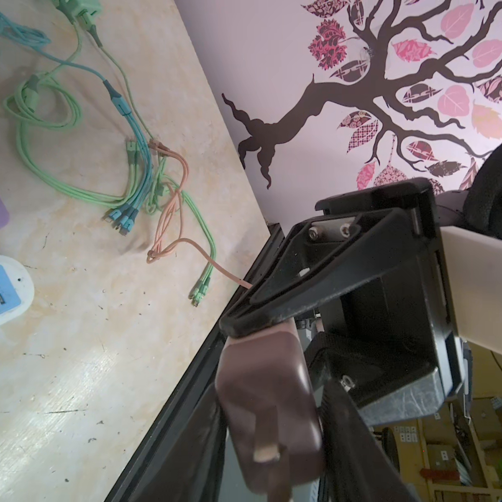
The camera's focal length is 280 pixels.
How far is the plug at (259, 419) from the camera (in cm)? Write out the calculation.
True size ≈ 2.6 cm
Opposite edges: (229, 428), (315, 403)
Size in pixels = √((315 − 229)² + (428 − 403)²) = 90 px
Depth = focal length × true size / size in pixels = 280 × 2.6 / 90 = 8.1 cm
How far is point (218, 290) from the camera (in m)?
0.508
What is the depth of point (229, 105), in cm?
72.9
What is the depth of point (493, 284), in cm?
10.9
